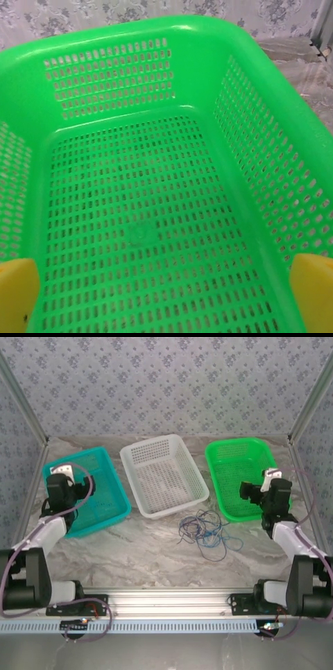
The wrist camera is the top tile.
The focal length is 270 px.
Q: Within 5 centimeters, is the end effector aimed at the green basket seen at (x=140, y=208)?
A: No
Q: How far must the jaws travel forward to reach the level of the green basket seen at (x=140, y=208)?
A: Roughly 14.1 centimeters
